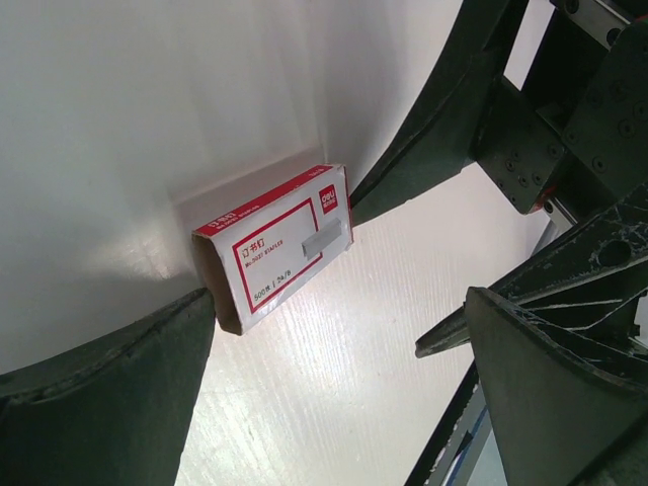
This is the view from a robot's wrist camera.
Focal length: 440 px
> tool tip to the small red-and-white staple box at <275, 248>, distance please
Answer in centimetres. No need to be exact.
Approximately 3 centimetres.
